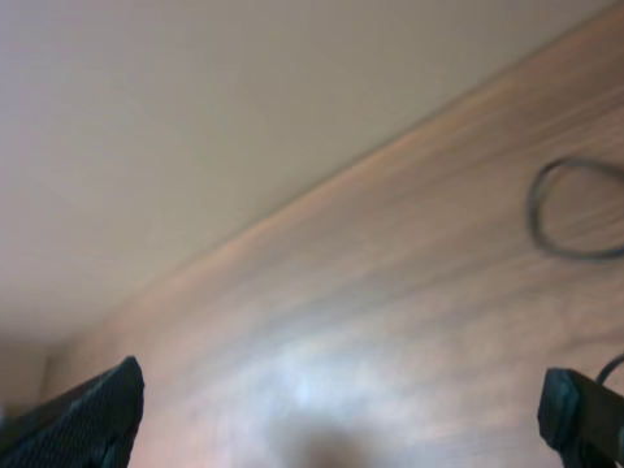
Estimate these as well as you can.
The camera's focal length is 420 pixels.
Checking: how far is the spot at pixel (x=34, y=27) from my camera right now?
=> It's roughly 43.6 cm from the lens.
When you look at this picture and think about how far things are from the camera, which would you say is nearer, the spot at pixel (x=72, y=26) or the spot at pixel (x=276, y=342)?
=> Pretty sure it's the spot at pixel (x=72, y=26).
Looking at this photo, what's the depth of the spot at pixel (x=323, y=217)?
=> Roughly 63.4 cm from the viewpoint.
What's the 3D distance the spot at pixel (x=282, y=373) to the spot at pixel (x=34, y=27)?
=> About 47.1 cm, straight-line.
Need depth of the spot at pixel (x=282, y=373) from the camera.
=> About 56.4 cm.
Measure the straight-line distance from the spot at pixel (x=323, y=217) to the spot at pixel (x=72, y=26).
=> Around 37.0 cm, point to point.
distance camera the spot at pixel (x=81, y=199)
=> 65.1 cm or so.
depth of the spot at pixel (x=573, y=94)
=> 44.5 cm.
